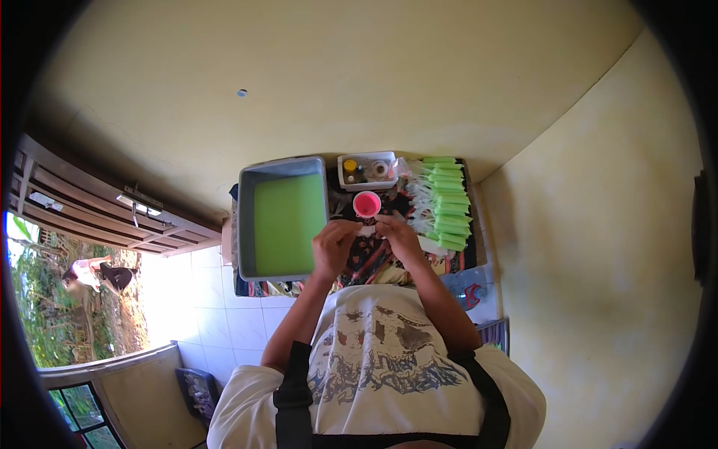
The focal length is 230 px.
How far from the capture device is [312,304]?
45.1cm

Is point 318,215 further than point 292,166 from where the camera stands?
Yes

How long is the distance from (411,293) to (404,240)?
5.45 inches

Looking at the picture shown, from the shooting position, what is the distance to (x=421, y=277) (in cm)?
45.9

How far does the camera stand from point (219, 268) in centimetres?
144.7

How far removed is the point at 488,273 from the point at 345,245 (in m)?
1.099

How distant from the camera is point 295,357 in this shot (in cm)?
32.5

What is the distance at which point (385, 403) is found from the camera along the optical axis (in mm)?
188

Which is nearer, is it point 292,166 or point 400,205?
point 292,166

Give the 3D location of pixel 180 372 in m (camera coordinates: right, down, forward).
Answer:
(-1.514, 1.231, 1.181)

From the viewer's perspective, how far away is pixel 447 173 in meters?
0.795

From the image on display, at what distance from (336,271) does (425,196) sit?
50.0 cm

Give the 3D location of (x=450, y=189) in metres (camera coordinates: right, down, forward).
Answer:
(0.335, -0.139, 0.803)

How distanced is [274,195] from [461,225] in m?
0.693

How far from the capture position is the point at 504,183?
3.296 ft

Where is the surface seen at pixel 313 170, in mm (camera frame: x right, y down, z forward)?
(-167, -199, 785)

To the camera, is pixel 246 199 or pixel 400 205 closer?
pixel 246 199

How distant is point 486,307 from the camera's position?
117.8 cm

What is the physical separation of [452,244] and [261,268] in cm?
73.3

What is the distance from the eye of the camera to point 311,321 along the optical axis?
0.451 meters

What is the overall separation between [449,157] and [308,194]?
1.897 ft
